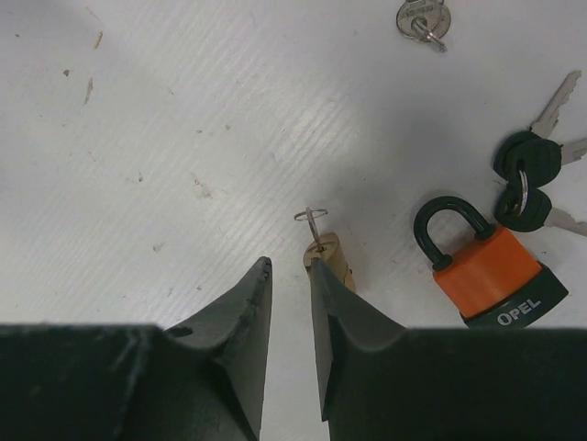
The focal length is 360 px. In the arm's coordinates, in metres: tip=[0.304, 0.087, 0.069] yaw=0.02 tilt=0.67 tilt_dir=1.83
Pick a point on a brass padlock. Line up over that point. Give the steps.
Brass padlock: pixel (325, 248)
Spot straight below the gripper: (308, 235)
Offset right in the image ≈ 0.011 m
Offset up in the image ≈ -0.001 m
Image right, in the arm's axes = (cos(yaw), sin(yaw)) = (cos(0.02), sin(0.02)) = (1.000, 0.020)
Image up, in the arm's axes = (-sin(yaw), cos(yaw)) = (-0.020, 1.000)
Move = offset right * image right + offset up * image up = 0.011 * (1.000, 0.020) + (-0.001) * (-0.020, 1.000) = (0.011, -0.001) m
New position = tip + move = (0.304, 0.087) + (0.011, -0.001) = (0.315, 0.086) m
Length of the move = sqrt(0.011^2 + (-0.001)^2) = 0.011 m
Lined up already (within 0.02 m)? 0.011 < 0.02, so yes
